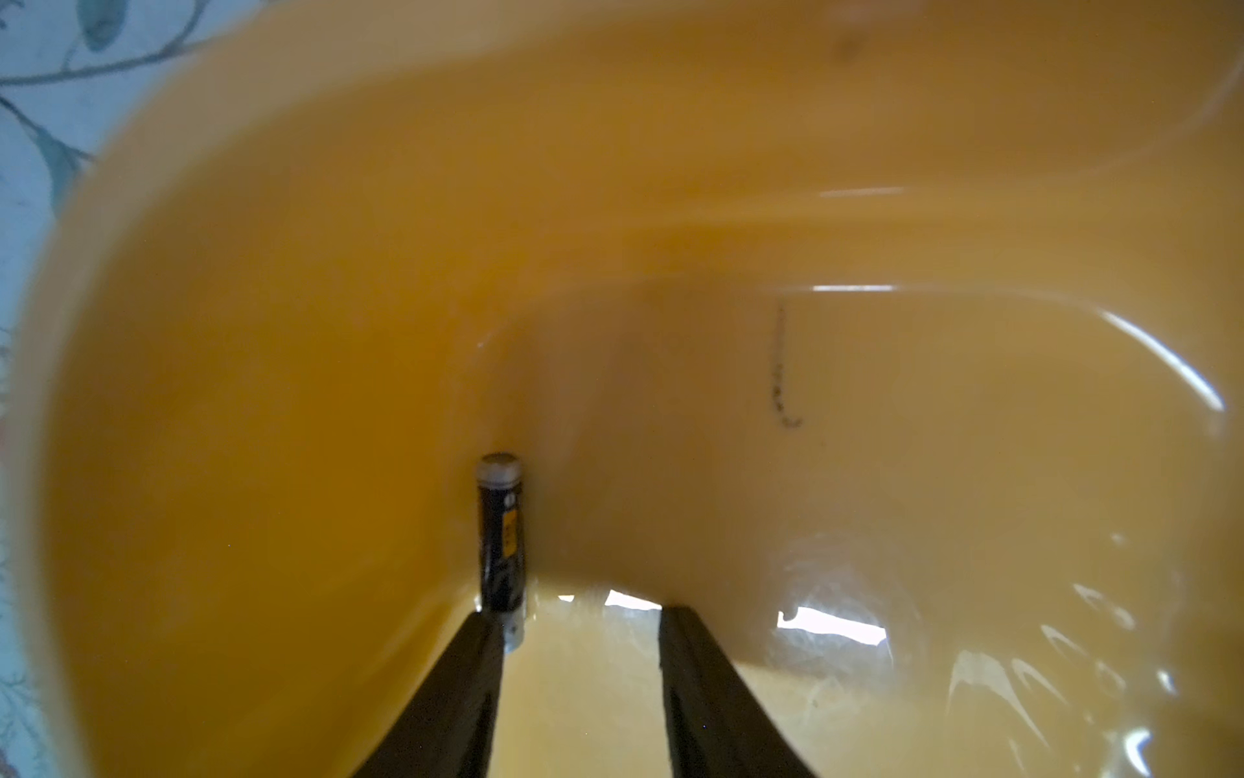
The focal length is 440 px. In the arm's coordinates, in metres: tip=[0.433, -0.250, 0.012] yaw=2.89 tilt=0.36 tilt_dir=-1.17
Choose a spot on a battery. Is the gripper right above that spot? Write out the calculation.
Battery: at (499, 471)
Spot straight below the gripper: (595, 627)
Offset right in the picture ≈ -0.021 m
Offset up in the picture ≈ 0.033 m
Picture right, in the arm's axes = (cos(yaw), sin(yaw)) = (cos(2.89), sin(2.89)) = (-0.969, 0.249)
Picture up, in the arm's axes = (-sin(yaw), cos(yaw)) = (-0.249, -0.969)
Move = offset right × picture right + offset up × picture up = -0.021 × (-0.969, 0.249) + 0.033 × (-0.249, -0.969) = (0.012, -0.037) m
Target = tip + move = (0.433, -0.250) + (0.012, -0.037) = (0.445, -0.287) m
Distance to move = √(0.012² + (-0.037)²) = 0.039 m
Lined up (within 0.02 m)? 0.039 ≥ 0.02, so no
